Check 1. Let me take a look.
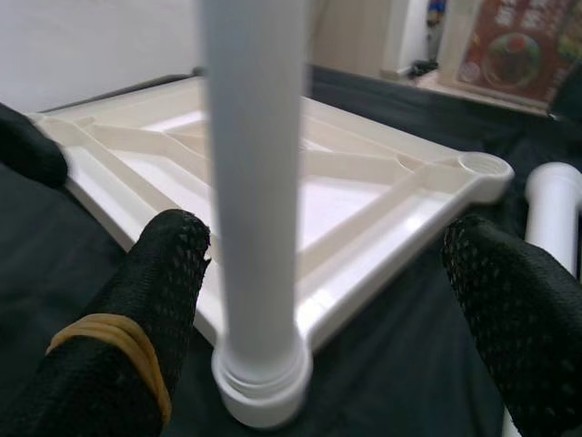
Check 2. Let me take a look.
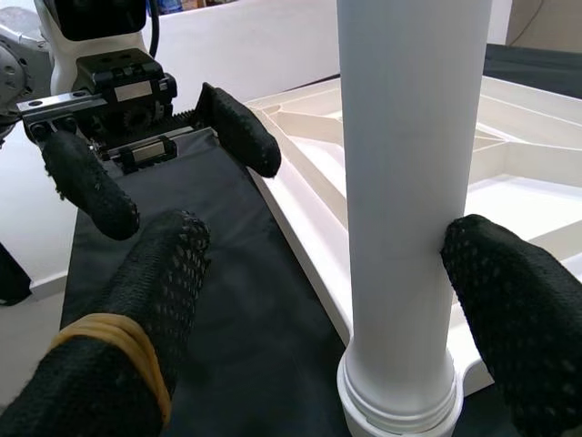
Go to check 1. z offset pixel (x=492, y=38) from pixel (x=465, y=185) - 324 millimeters
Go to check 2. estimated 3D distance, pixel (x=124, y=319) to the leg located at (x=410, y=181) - 73 millimeters
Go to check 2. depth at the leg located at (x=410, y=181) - 96 millimeters
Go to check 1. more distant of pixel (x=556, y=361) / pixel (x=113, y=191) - pixel (x=113, y=191)
